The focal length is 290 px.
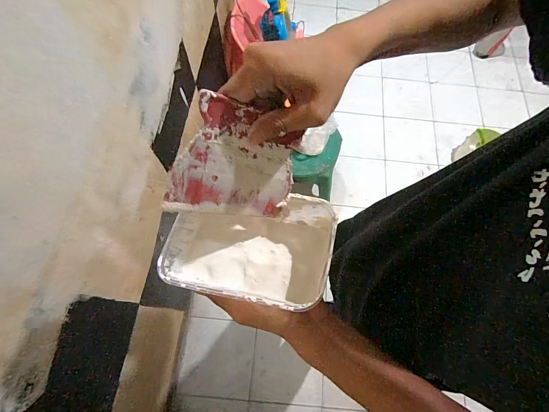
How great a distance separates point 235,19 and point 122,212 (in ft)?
3.546

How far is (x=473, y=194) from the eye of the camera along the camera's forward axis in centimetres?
34.9

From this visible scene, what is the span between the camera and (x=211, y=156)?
261 mm

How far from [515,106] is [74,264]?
238.4cm

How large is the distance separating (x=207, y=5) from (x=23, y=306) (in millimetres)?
1171

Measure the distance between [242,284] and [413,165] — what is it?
153.4cm

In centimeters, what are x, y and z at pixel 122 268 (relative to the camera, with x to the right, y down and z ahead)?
(-37.6, 15.7, 75.0)

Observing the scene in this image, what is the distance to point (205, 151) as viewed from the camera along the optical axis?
0.837 feet

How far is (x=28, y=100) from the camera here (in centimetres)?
45.8

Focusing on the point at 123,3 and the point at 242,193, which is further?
the point at 123,3

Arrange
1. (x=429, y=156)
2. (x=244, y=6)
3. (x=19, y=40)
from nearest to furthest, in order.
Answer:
1. (x=19, y=40)
2. (x=244, y=6)
3. (x=429, y=156)

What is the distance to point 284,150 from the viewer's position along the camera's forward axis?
0.290m

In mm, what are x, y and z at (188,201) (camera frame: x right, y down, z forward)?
(-79, -3, 275)

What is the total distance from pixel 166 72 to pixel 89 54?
0.337m

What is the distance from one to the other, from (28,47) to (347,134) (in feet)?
4.684

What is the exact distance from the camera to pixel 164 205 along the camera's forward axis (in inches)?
10.40

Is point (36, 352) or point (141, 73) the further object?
point (141, 73)

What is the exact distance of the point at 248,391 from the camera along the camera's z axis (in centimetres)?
119.7

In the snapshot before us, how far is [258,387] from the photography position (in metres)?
1.214

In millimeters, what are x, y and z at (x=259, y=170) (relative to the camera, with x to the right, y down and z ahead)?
(-15, -34, 290)

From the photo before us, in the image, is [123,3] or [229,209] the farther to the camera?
[123,3]

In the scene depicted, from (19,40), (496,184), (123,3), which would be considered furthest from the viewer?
(123,3)

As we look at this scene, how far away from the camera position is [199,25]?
3.583 ft
